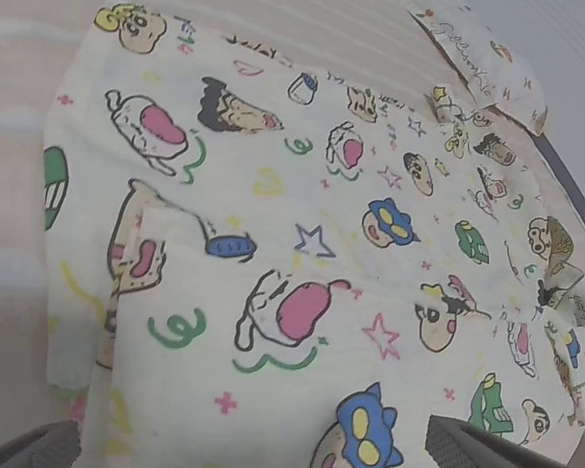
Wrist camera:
### Is the spot at pixel (459, 92) set back farther from the camera than the spot at pixel (18, 402)?
yes

### Estimate depth: the spot at pixel (63, 445).
roughly 3.0 in

### What's the spatial distance between the spot at pixel (395, 251) and the spot at pixel (18, 402)?
roughly 8.8 in

### Camera-to-spot at pixel (216, 232) range?
roughly 5.6 in

